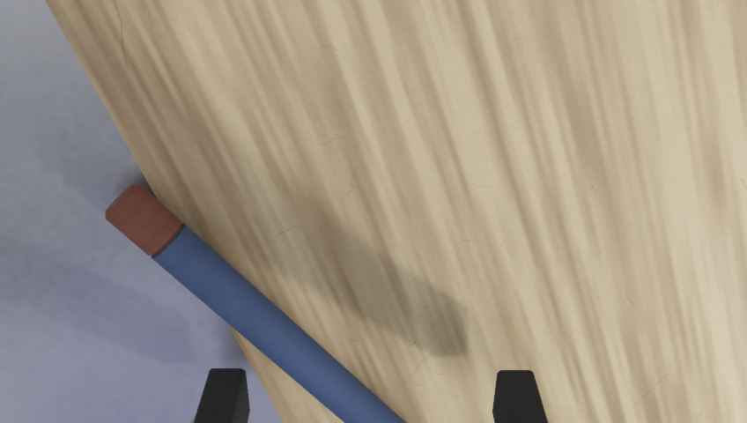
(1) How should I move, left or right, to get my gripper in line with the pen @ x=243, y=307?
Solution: Left.
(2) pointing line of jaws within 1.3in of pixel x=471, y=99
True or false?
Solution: False.
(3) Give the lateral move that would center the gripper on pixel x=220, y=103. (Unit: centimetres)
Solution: 3cm left.
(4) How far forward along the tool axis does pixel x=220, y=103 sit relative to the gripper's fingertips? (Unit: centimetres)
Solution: 1cm.
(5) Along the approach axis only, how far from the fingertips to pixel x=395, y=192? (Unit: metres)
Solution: 0.01m.
